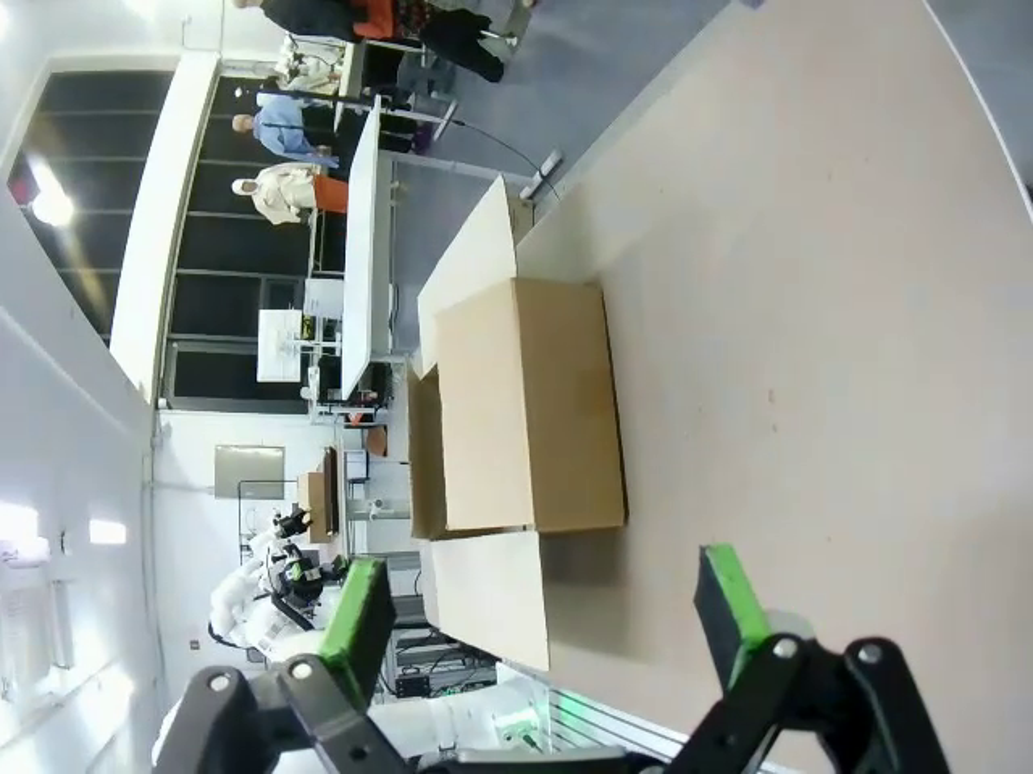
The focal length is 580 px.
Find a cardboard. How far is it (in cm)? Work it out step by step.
Pixel: (528, 407)
Edges: (518, 279), (537, 528)
Span in pixels = √((537 - 518)² + (528 - 279)²) = 250 px
True span ≈ 23.5 cm
Distance from the camera = focal length × true span / span in pixels = 580 × 23.5 / 250 = 54.5 cm
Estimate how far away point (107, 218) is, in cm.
415.6
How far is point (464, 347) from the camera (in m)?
0.59
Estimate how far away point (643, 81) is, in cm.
186.4
